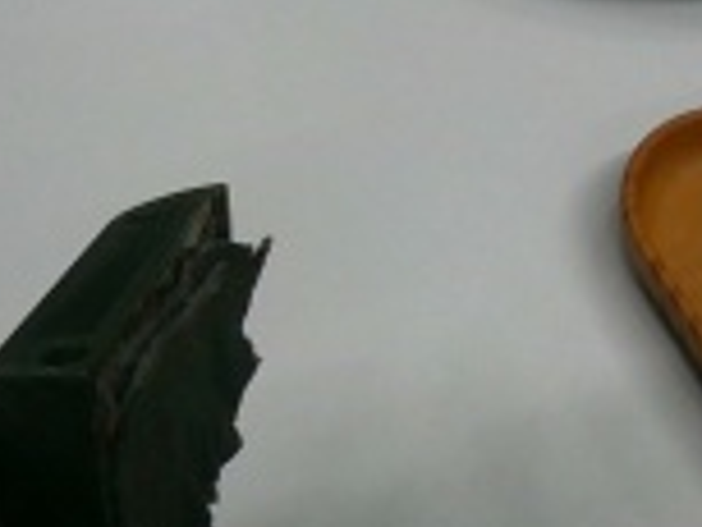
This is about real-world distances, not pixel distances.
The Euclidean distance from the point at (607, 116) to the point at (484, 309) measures 0.07 meters.
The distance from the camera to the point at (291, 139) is 0.25 meters.
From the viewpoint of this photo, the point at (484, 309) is 0.22 meters away.
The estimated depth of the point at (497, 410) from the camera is 0.20 meters.
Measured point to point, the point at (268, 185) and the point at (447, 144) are 0.05 meters apart.
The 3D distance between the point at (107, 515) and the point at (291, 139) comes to 0.18 meters.
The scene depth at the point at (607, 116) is 0.25 meters.
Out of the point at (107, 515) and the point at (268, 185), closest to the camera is the point at (107, 515).
